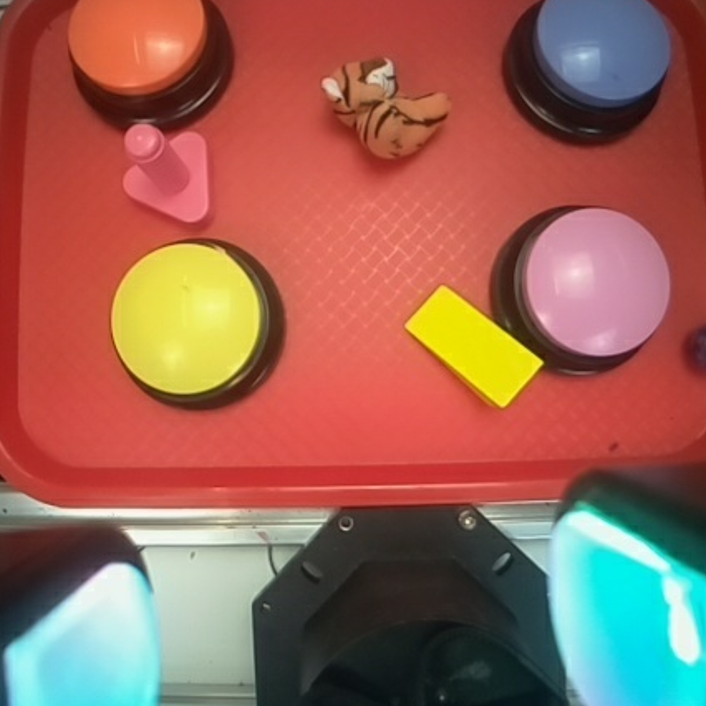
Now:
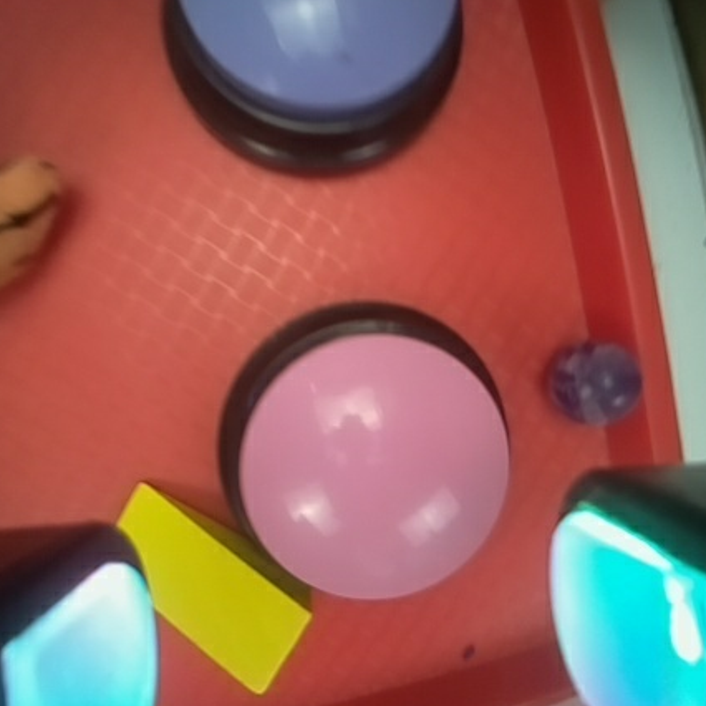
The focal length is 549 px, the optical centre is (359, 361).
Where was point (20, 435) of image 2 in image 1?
[378, 244]
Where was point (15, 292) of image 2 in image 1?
[395, 167]
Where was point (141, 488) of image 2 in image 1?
[442, 288]
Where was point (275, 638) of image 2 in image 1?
[517, 373]
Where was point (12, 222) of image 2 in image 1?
[424, 122]
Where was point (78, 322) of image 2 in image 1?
[427, 190]
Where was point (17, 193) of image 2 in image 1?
[432, 108]
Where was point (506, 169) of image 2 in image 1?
[673, 161]
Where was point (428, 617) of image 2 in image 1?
[590, 415]
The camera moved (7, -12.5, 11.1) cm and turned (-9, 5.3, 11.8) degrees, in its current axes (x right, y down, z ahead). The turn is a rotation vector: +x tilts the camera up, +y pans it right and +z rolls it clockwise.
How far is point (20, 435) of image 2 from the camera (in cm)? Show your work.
Same point in image 1: (378, 244)
Lens distortion: too large to triangulate
Depth by eye ≈ 16.1 cm
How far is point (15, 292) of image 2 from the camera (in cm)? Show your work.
Same point in image 1: (395, 167)
Lens distortion: too large to triangulate
Depth by eye ≈ 15.8 cm
